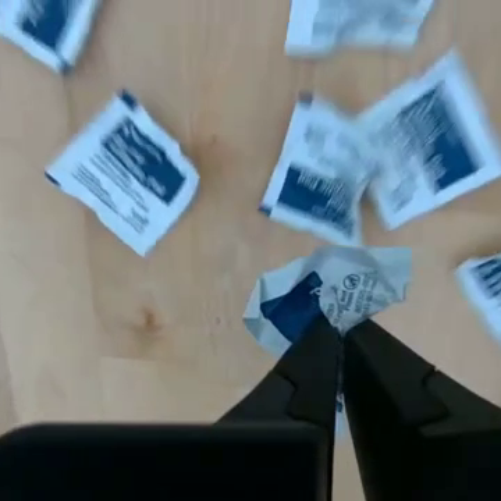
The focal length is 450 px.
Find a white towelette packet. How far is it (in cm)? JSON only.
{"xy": [426, 130], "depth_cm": 16.7}
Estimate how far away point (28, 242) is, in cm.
19.3
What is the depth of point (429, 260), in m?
0.184
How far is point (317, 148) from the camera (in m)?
0.169
